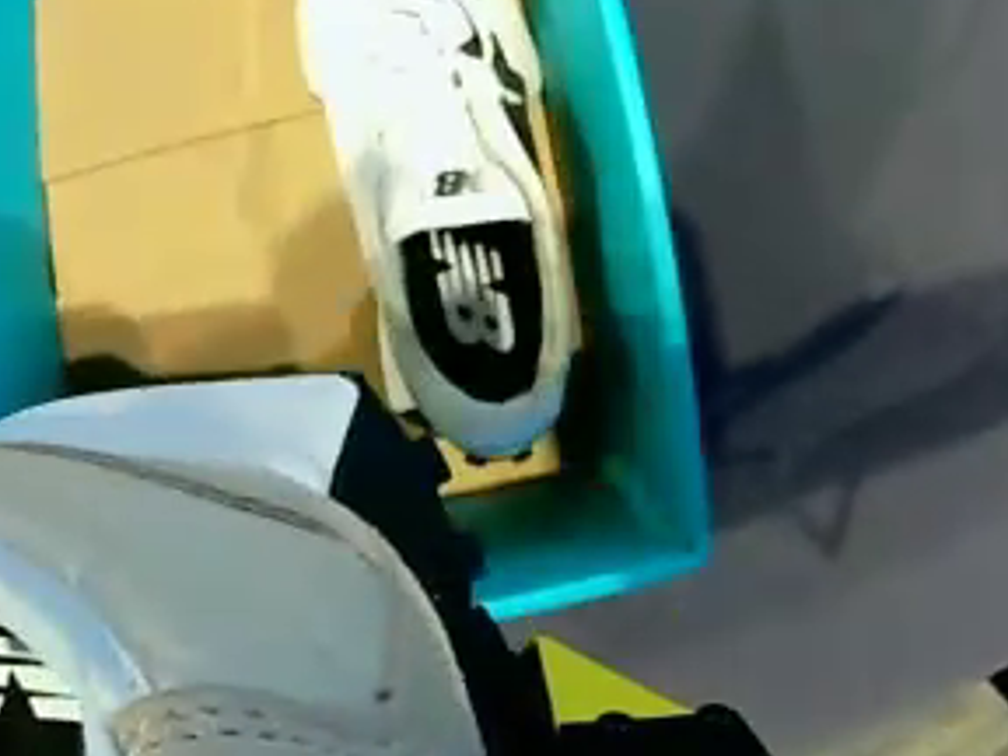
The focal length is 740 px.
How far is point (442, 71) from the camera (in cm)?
28.3
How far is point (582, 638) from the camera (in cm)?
40.3
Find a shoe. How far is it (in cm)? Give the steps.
Position in the image: (418, 47)
Endpoints: (345, 181), (532, 138)
Size in the image = √((532 - 345)² + (181 - 138)²) = 192 px
Physical size ≈ 7.4 cm
Distance from the camera = focal length · physical size / size in the image = 740 · 7.4 / 192 = 28.5 cm
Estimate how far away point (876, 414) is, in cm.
40.0
